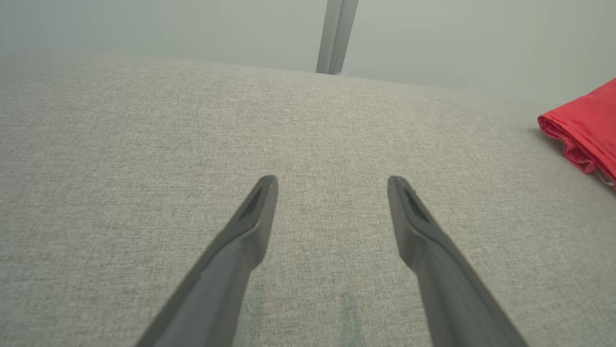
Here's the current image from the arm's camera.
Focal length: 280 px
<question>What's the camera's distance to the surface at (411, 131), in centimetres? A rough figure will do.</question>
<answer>26</answer>
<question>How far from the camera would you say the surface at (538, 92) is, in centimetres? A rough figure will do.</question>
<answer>74</answer>
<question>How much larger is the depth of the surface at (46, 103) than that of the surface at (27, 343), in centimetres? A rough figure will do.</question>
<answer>10</answer>
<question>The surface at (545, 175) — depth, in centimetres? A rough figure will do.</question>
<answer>25</answer>
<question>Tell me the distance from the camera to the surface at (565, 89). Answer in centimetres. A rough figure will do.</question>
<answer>74</answer>
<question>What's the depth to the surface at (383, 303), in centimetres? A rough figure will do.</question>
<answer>14</answer>
